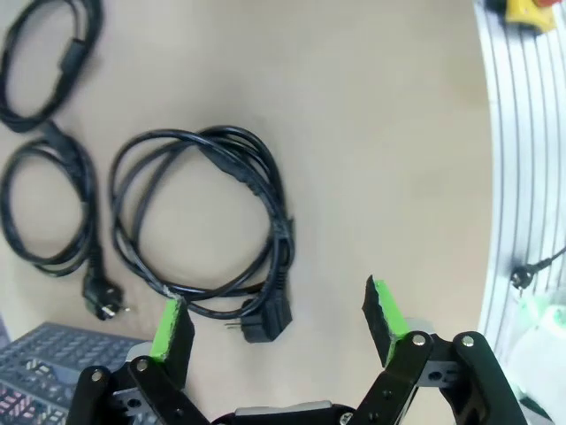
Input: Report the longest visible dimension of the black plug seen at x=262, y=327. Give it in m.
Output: 0.045 m
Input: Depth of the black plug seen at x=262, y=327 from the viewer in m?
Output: 0.238 m
